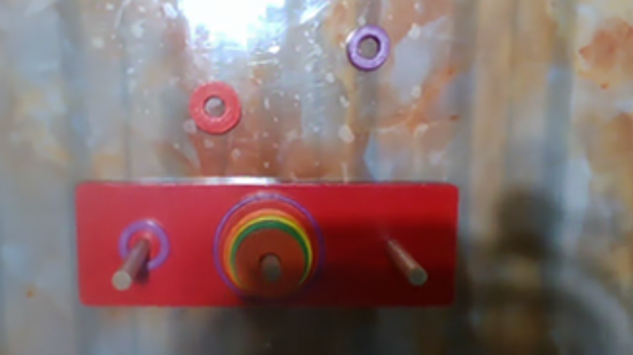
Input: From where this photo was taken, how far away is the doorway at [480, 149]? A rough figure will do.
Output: I can't see the doorway here.
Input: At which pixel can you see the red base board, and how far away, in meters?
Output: [192, 209], 0.41 metres
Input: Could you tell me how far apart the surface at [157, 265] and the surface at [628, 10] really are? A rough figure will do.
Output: 0.25 metres
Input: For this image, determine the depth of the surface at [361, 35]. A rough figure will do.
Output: 0.41 metres
